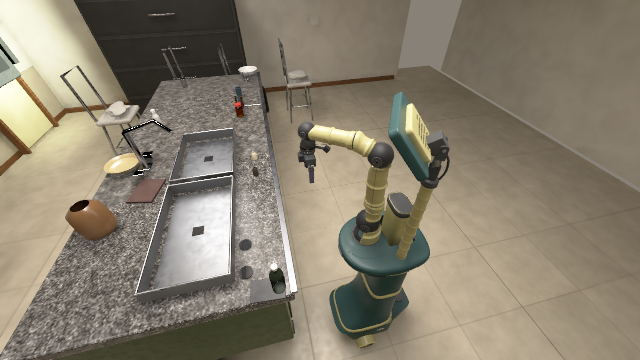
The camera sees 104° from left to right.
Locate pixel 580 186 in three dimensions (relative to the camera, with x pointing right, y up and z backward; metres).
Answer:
(3.316, -0.083, -3.214)

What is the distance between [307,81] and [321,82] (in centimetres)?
165.8

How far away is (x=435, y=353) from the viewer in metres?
1.901

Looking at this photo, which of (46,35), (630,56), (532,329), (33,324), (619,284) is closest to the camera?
(33,324)

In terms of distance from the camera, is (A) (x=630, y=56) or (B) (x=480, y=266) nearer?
(B) (x=480, y=266)

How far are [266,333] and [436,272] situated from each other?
5.287 feet

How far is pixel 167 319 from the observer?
1220mm

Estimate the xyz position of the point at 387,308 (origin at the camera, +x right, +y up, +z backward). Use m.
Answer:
(0.454, -0.864, -1.697)

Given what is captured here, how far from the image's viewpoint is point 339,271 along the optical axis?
2393 millimetres

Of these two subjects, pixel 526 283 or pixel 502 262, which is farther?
pixel 502 262

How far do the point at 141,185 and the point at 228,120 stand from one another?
1074 mm

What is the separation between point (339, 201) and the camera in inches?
120.40

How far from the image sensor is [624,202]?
300.6 cm

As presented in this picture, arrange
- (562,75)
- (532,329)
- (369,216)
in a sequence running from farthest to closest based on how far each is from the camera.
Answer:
(562,75) → (532,329) → (369,216)

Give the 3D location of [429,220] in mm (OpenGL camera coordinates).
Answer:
(1229, -454, -2833)

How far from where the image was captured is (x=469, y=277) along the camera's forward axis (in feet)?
7.671

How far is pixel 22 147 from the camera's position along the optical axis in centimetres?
374.7

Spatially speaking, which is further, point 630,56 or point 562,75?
point 562,75

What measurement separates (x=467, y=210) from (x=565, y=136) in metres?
2.495

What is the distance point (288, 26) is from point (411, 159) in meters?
5.071

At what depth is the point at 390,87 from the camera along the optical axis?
5566 mm

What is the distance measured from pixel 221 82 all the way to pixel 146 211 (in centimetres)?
228.6

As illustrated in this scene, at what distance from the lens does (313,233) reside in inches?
106.94
